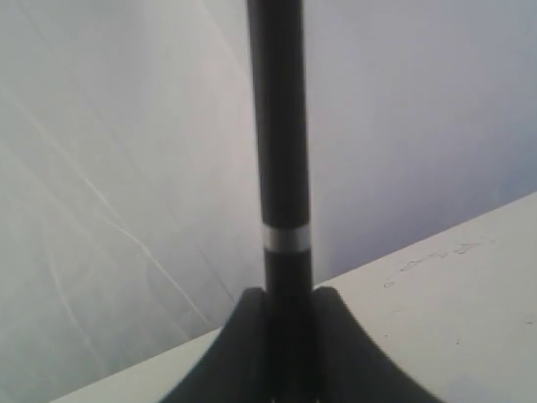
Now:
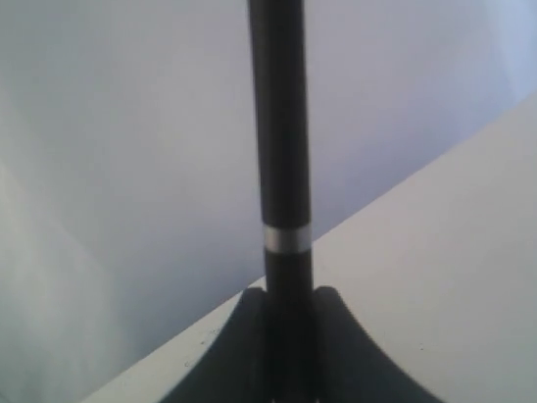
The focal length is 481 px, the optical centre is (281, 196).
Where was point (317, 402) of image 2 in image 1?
on the gripper
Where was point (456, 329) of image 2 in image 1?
out of view
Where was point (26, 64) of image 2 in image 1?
hidden
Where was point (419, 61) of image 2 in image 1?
out of view
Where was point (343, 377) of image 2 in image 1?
on the gripper
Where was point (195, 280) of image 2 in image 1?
[396, 219]
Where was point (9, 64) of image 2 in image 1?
hidden
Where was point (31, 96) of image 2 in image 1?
hidden
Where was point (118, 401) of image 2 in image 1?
hidden
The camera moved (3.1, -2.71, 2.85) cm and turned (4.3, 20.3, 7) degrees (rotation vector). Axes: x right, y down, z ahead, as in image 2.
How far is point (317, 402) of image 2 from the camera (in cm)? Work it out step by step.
Match in image 1: it moves with the camera, so can't triangulate
Depth by eye ≈ 10.7 cm
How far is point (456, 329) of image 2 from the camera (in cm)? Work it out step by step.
Match in image 1: out of view, so can't triangulate
Depth by eye ≈ 32.2 cm
